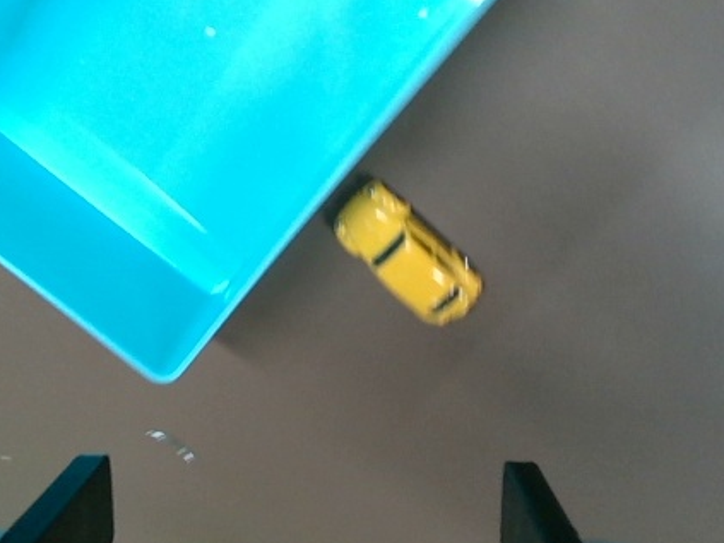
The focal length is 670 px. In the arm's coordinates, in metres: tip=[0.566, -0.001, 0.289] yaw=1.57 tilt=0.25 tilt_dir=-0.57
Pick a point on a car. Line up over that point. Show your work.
Car: pixel (411, 254)
Spot straight below the gripper: (391, 217)
Gap right in the picture ≈ 0.013 m
Gap up in the picture ≈ -0.022 m
Picture right, in the arm's axes = (cos(yaw), sin(yaw)) = (cos(1.57), sin(1.57)) = (0.001, 1.000)
Picture up, in the arm's axes = (-sin(yaw), cos(yaw)) = (-1.000, 0.001)
Move = gap right * picture right + gap up * picture up = 0.013 * (0.001, 1.000) + (-0.022) * (-1.000, 0.001) = (0.022, 0.013) m
Goal = tip + move = (0.566, -0.001) + (0.022, 0.013) = (0.588, 0.012) m
Length of the move = sqrt(0.022^2 + 0.013^2) = 0.026 m
Lined up to begin with (within 0.02 m)? 0.026 >= 0.02, so no
